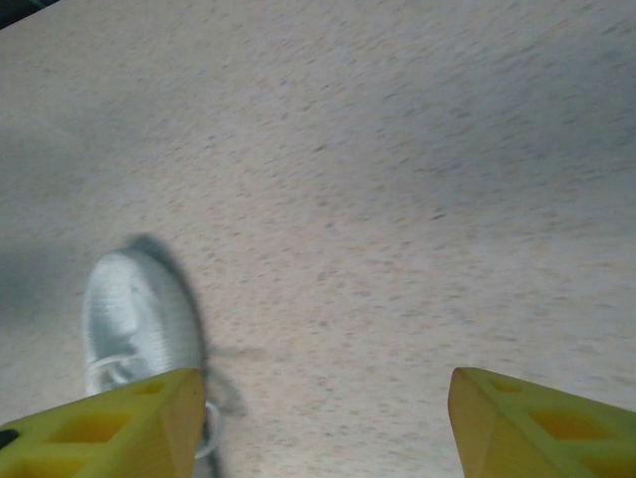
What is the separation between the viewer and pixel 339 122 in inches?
11.56

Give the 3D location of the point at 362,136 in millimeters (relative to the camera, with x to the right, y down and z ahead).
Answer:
(32, -74, 283)

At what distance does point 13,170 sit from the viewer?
1.536 ft

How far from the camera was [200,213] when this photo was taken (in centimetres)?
33.0

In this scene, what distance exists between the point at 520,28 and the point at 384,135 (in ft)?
0.36

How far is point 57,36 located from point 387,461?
0.60m

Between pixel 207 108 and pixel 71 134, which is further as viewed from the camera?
pixel 71 134

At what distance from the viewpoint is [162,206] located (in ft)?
1.15

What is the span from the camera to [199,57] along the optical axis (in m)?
0.38

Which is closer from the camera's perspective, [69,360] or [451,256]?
[451,256]

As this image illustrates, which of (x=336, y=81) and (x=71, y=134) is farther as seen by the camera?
(x=71, y=134)

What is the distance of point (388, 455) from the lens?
0.747 feet

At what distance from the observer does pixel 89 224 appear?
1.268 ft

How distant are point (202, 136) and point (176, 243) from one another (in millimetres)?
97

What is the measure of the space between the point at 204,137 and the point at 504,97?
0.24 metres

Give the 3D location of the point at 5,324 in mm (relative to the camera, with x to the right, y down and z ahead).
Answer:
(-326, 89, 407)

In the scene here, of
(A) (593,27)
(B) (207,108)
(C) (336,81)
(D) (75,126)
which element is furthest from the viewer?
(D) (75,126)

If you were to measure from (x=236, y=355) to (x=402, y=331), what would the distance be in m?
0.12

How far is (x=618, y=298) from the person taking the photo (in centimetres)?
20.0

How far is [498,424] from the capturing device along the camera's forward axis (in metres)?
0.07

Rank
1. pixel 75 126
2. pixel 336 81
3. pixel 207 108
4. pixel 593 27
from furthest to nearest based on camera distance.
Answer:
pixel 75 126
pixel 207 108
pixel 336 81
pixel 593 27

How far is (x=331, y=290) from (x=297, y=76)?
0.579 ft

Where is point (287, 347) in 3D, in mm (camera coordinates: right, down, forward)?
(-21, 74, 269)
